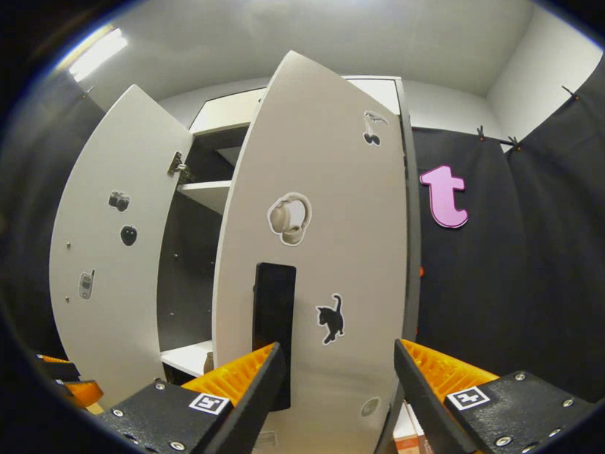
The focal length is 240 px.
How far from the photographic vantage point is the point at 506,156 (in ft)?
2.453

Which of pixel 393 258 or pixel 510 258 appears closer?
pixel 393 258

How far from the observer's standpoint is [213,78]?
1854 millimetres

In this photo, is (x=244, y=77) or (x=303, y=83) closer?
(x=303, y=83)

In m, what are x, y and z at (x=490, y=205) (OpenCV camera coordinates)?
(0.715, -0.103, 0.685)

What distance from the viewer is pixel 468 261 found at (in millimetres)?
652

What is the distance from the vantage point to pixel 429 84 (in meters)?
1.519

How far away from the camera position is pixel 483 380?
0.058 meters

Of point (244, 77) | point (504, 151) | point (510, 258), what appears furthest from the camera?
point (244, 77)

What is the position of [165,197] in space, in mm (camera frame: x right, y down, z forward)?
(-306, -75, 452)

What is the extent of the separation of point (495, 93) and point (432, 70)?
24.36 inches

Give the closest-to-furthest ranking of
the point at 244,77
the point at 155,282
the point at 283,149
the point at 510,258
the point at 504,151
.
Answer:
the point at 283,149, the point at 155,282, the point at 510,258, the point at 504,151, the point at 244,77

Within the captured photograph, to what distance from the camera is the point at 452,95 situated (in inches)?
56.07

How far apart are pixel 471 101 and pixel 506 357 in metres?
2.158

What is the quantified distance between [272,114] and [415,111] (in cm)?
171.6

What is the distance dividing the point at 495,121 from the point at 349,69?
1.399 metres

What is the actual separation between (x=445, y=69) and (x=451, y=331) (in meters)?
2.214

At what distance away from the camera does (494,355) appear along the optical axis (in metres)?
0.488

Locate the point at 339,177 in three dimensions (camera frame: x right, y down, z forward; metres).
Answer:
(0.041, -0.064, 0.258)

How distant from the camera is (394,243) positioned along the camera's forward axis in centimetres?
28.8

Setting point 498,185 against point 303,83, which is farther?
point 498,185

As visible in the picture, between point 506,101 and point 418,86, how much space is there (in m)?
0.801

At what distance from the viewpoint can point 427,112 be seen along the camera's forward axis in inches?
55.03
